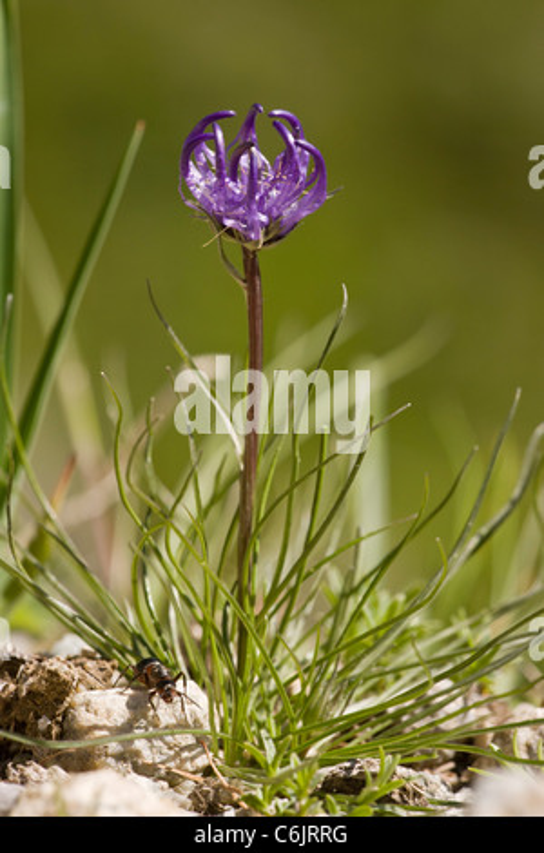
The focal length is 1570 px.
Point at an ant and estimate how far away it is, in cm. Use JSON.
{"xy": [158, 681], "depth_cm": 21.3}
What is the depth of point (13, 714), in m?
0.217
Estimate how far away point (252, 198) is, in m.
0.204
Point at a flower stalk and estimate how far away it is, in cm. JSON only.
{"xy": [251, 224], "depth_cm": 20.5}
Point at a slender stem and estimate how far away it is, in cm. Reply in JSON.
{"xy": [249, 443], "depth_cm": 21.5}
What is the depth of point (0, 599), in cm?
27.4
